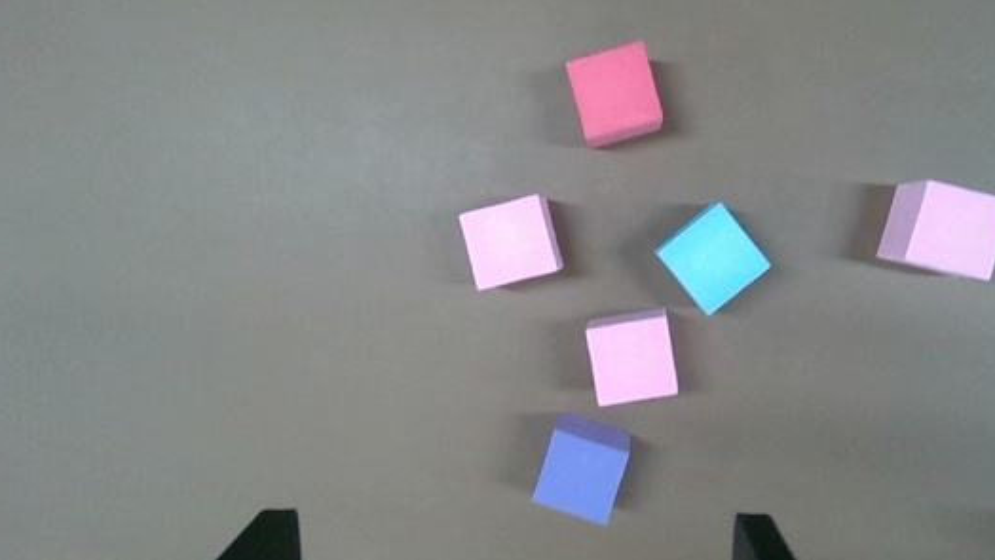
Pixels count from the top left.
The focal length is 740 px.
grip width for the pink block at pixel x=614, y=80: 0.057 m.
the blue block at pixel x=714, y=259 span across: 0.060 m.
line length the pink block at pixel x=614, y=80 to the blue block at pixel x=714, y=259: 0.152 m.
